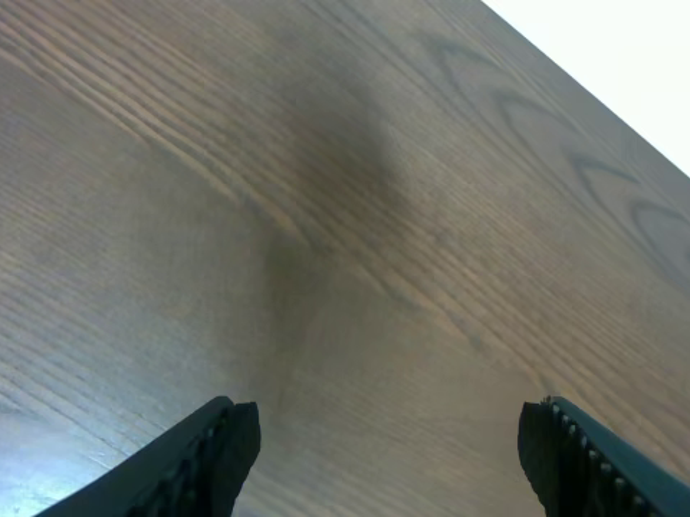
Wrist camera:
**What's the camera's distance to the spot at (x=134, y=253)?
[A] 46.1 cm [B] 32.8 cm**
[B] 32.8 cm

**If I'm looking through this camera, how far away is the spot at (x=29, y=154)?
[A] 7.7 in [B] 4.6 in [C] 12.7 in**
[C] 12.7 in

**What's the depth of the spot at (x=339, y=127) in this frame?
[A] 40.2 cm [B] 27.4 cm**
[A] 40.2 cm

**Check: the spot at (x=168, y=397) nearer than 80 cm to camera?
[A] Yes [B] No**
[A] Yes

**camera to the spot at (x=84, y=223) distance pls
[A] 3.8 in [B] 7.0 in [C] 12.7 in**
[C] 12.7 in

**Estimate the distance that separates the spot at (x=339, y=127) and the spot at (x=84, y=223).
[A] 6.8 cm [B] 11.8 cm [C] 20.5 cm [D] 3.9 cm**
[C] 20.5 cm

